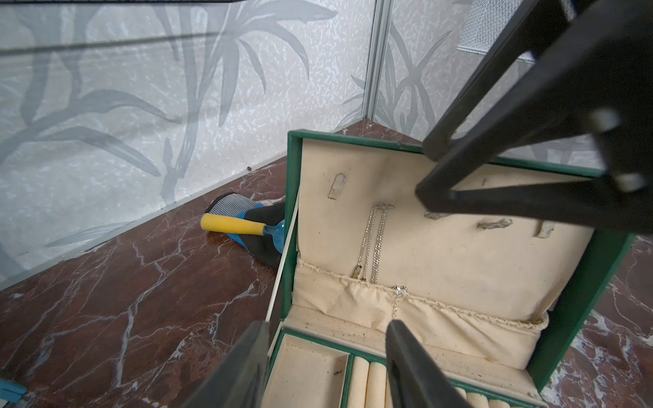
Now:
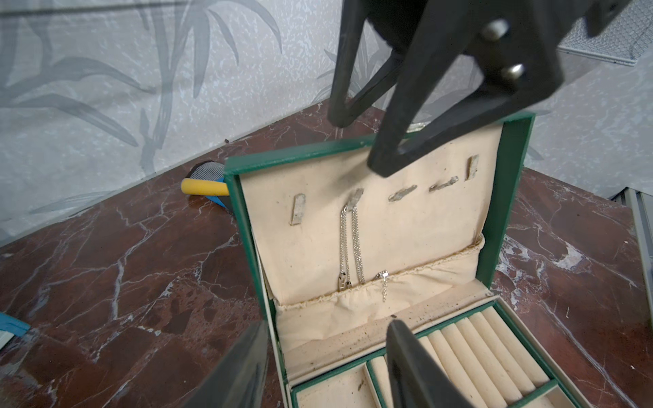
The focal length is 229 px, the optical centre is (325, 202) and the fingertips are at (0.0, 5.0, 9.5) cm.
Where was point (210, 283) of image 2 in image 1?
[226, 344]
